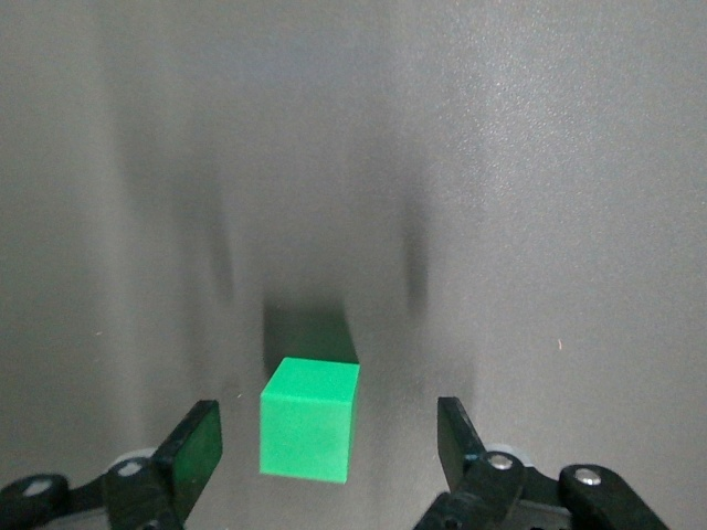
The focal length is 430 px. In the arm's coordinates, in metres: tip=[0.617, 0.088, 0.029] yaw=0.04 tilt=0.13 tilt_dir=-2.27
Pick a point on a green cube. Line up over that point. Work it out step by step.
Green cube: at (309, 420)
Where the gripper would land: (330, 431)
Offset right in the picture ≈ -0.008 m
Offset up in the picture ≈ 0.005 m
Picture right, in the arm's axes = (cos(yaw), sin(yaw)) = (cos(0.04), sin(0.04)) = (0.999, 0.040)
Picture up, in the arm's axes = (-sin(yaw), cos(yaw)) = (-0.040, 0.999)
Move = offset right * picture right + offset up * picture up = -0.008 * (0.999, 0.040) + 0.005 * (-0.040, 0.999) = (-0.008, 0.005) m
Goal = tip + move = (0.617, 0.088) + (-0.008, 0.005) = (0.609, 0.093) m
Distance to move = sqrt((-0.008)^2 + 0.005^2) = 0.009 m
Already lined up (within 0.02 m)? 0.009 < 0.02, so yes
